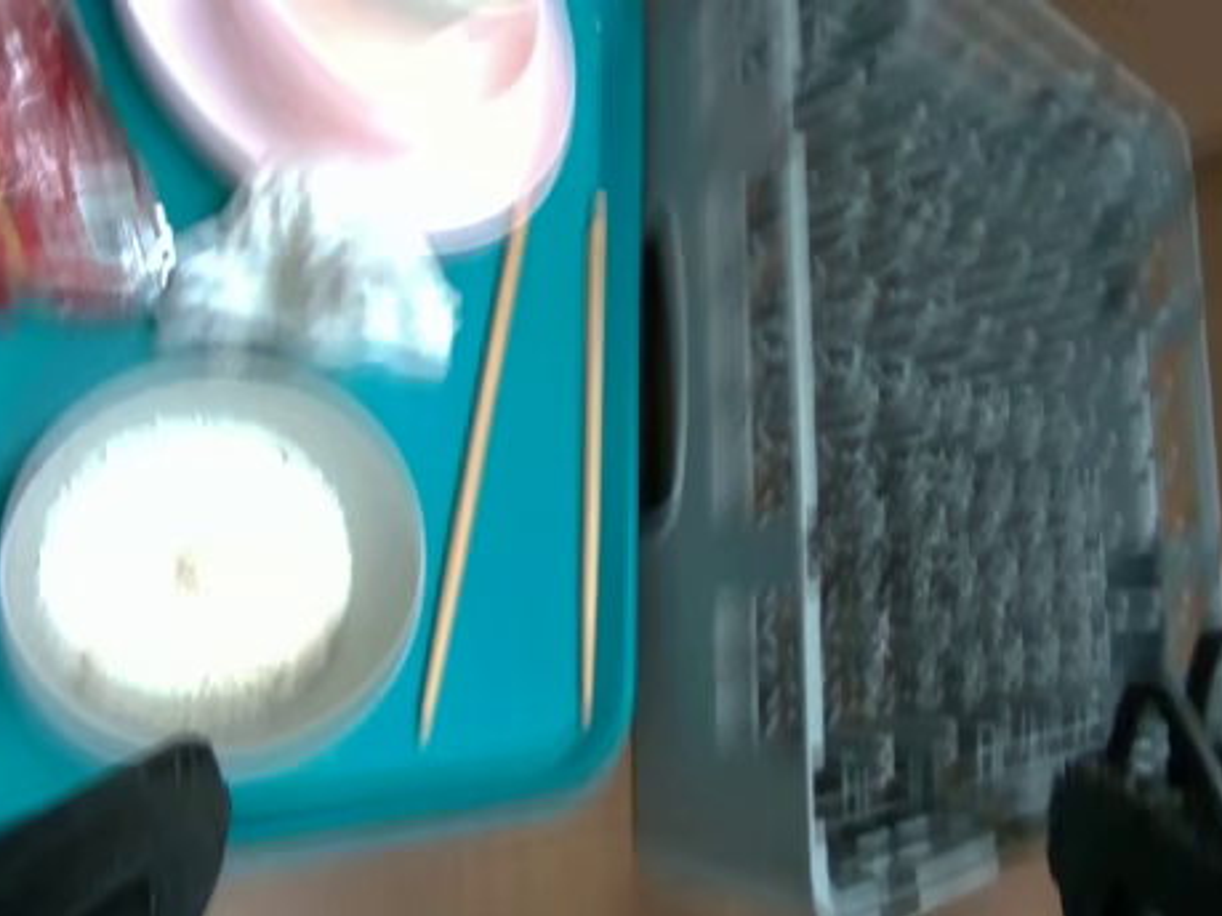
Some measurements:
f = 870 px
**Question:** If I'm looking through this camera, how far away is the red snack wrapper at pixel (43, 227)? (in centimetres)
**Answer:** 26.4 cm

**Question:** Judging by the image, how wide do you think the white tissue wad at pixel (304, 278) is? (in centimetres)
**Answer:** 9.1 cm

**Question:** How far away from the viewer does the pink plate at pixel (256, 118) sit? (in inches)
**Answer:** 11.9 in

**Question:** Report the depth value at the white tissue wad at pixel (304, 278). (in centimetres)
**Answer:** 28.5 cm

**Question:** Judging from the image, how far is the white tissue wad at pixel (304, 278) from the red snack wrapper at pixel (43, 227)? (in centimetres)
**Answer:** 7.7 cm

